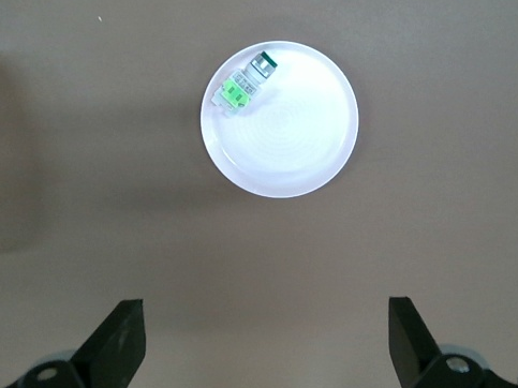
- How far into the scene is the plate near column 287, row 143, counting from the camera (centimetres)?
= 50.4
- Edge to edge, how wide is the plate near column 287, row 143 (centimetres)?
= 18.4
